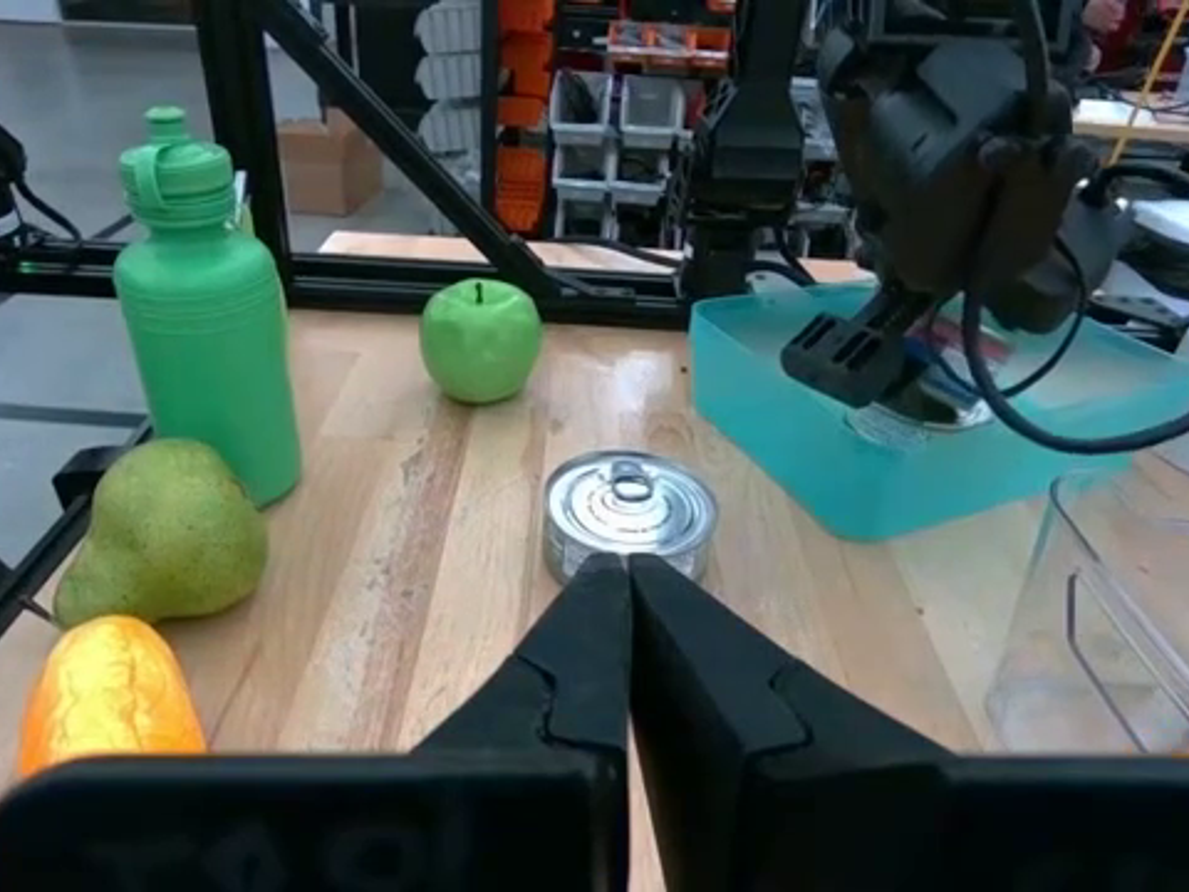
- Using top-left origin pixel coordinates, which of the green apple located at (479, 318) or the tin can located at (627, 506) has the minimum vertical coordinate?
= the green apple
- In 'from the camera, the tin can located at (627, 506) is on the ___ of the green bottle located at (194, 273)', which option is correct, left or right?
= right
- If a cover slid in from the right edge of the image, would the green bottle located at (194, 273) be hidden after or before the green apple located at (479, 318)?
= after
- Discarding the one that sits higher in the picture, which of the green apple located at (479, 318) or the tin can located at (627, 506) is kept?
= the tin can
